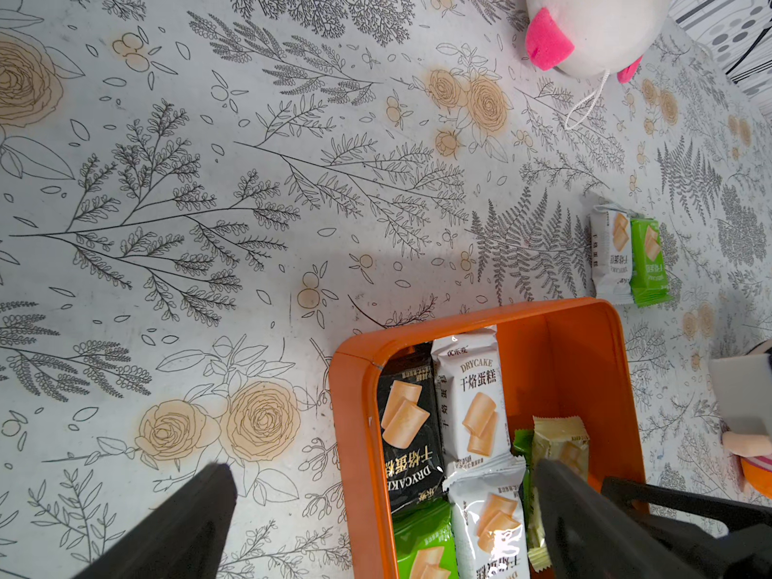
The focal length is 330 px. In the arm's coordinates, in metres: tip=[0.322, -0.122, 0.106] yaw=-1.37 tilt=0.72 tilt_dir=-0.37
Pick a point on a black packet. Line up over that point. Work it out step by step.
Black packet: pixel (415, 463)
Where the gripper would land: (304, 408)
Gap right in the picture ≈ 0.051 m
Gap up in the picture ≈ -0.025 m
Picture right, in the arm's axes = (cos(yaw), sin(yaw)) = (cos(-1.37), sin(-1.37)) = (0.199, -0.980)
Picture up, in the arm's axes = (-sin(yaw), cos(yaw)) = (0.980, 0.199)
Move = gap right · picture right + gap up · picture up = 0.051 · (0.199, -0.980) + (-0.025) · (0.980, 0.199) = (-0.014, -0.055) m
Goal = tip + move = (0.322, -0.122) + (-0.014, -0.055) = (0.308, -0.177) m
Length of the move = √((-0.014)² + (-0.055)²) = 0.057 m
Lined up to begin with (within 0.02 m)? 0.057 ≥ 0.02, so no
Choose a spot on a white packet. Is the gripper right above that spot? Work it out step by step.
White packet: pixel (489, 527)
Where the gripper would land: (304, 408)
Gap right in the picture ≈ 0.100 m
Gap up in the picture ≈ -0.065 m
Picture right, in the arm's axes = (cos(yaw), sin(yaw)) = (cos(-1.37), sin(-1.37)) = (0.199, -0.980)
Picture up, in the arm's axes = (-sin(yaw), cos(yaw)) = (0.980, 0.199)
Move = gap right · picture right + gap up · picture up = 0.100 · (0.199, -0.980) + (-0.065) · (0.980, 0.199) = (-0.044, -0.111) m
Goal = tip + move = (0.322, -0.122) + (-0.044, -0.111) = (0.278, -0.233) m
Length of the move = √((-0.044)² + (-0.111)²) = 0.119 m
Lined up (within 0.02 m)? 0.119 ≥ 0.02, so no
